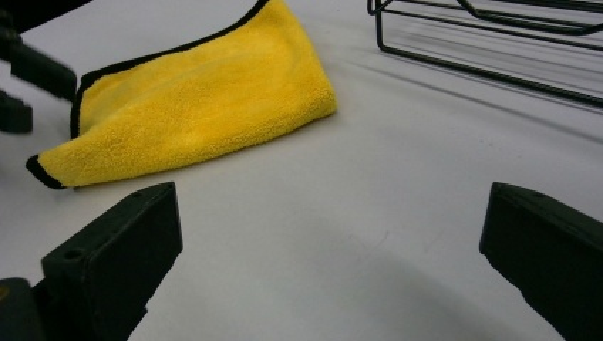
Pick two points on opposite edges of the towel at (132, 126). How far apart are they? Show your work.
True span ~ 20.7 cm
Edges: (30, 170), (314, 49)
Span in the image = sqrt((314 - 30)**2 + (170 - 49)**2) = 309 px
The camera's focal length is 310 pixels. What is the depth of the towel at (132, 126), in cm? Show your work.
Depth = focal length * true span / span in the image = 310 * 20.7 / 309 = 20.8 cm
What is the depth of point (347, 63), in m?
0.249
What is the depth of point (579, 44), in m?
0.205
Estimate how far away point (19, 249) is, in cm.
19.2
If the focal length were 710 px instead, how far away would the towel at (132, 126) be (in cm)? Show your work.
Depth = focal length * true span / span in the image = 710 * 20.7 / 309 = 47.6 cm
